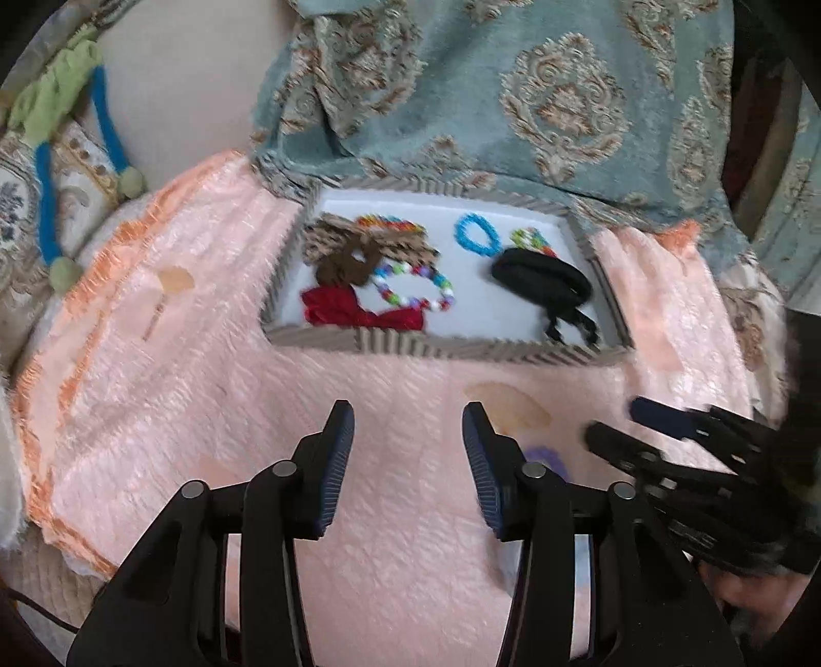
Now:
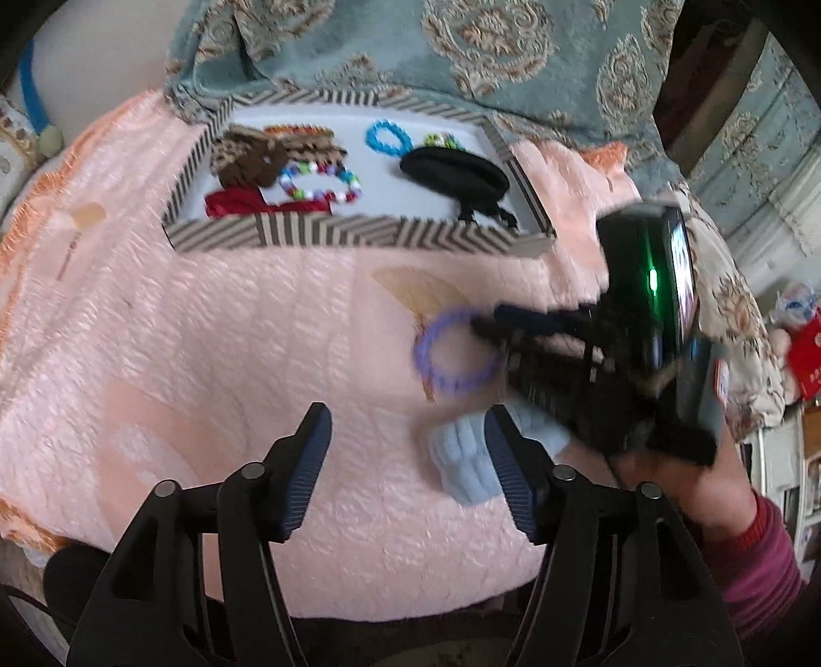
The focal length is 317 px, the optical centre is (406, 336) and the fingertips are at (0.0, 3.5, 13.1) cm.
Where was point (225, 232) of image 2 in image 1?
[323, 338]
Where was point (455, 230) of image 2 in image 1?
[543, 350]
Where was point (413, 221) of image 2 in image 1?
[505, 342]
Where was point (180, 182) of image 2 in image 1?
[275, 275]
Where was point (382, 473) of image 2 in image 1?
[454, 572]
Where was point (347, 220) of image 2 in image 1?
[443, 342]
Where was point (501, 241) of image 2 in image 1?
[584, 356]
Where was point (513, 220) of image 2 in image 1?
[594, 328]
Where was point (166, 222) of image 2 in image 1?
[264, 319]
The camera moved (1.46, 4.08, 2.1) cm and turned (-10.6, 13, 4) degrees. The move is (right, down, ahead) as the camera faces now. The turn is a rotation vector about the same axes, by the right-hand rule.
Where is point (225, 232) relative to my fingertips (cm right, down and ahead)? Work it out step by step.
Same point in image 1: (323, 338)
Lens distortion: too large to triangulate
Depth ≈ 19.4 cm
Right of the camera ≈ -13.2 cm
Down from the camera ≈ -7.5 cm
From the fingertips = (right, down, depth) - fingertips = (-13.2, -7.5, 19.4) - (0.0, 3.5, 13.1) = (-13.2, -11.0, 6.3) cm
Would the fingertips close on that exact spot? no
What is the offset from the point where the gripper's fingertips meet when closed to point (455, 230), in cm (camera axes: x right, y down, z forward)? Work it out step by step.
Same point in image 1: (543, 350)
Lens distortion: too large to triangulate
Depth ≈ 23.3 cm
Right of the camera ≈ 3.8 cm
Down from the camera ≈ -8.1 cm
From the fingertips = (right, down, depth) - fingertips = (3.8, -8.1, 23.3) - (0.0, 3.5, 13.1) = (3.8, -11.6, 10.2) cm
Would the fingertips close on that exact spot? no
